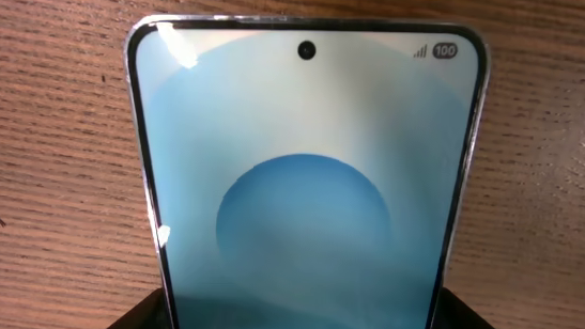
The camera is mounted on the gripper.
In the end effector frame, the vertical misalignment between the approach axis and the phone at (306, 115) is 5.5 cm up.
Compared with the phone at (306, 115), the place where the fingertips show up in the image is lower.
